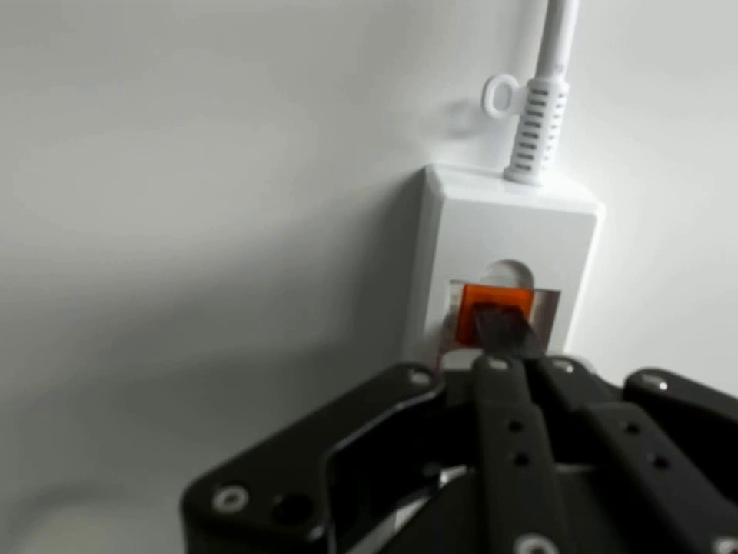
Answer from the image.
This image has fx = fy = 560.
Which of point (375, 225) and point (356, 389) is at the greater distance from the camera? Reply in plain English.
Measured from the camera, the farther of point (375, 225) and point (356, 389) is point (375, 225).

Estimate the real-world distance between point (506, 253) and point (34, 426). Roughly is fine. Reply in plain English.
The distance separating point (506, 253) and point (34, 426) is roughly 20 centimeters.

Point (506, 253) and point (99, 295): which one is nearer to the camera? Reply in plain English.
Between point (506, 253) and point (99, 295), the one closer to the camera is point (506, 253).

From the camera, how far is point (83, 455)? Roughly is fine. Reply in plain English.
From the viewpoint of this photo, point (83, 455) is 24 centimeters away.

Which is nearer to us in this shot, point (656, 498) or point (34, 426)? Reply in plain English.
Comparing point (656, 498) with point (34, 426), the nearer to the camera is point (656, 498).

